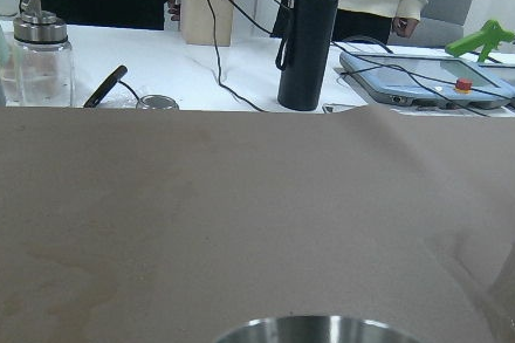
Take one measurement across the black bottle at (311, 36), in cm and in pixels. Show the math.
Real span ≈ 7.1 cm
Opposite edges: (286, 31), (330, 40)
Span in pixels = √((330 − 286)² + (40 − 31)²) = 45 px
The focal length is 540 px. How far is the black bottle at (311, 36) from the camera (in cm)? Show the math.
Depth = focal length × real span / span in pixels = 540 × 7.1 / 45 = 85.2 cm
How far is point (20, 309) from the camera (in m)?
0.31
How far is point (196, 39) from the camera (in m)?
1.11
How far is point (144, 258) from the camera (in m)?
0.36
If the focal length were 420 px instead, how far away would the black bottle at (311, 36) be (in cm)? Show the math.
Depth = focal length × real span / span in pixels = 420 × 7.1 / 45 = 66.3 cm
